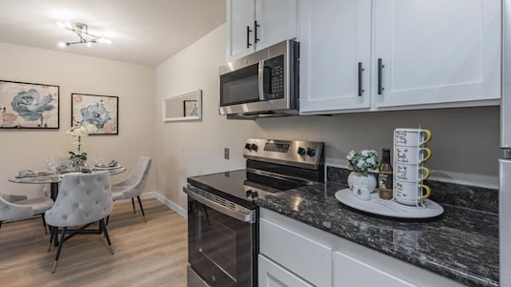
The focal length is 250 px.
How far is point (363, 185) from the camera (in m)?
1.154
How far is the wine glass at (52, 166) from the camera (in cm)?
311.9
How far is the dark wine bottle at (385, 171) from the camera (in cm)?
114.6
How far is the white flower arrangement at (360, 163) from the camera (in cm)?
117.9
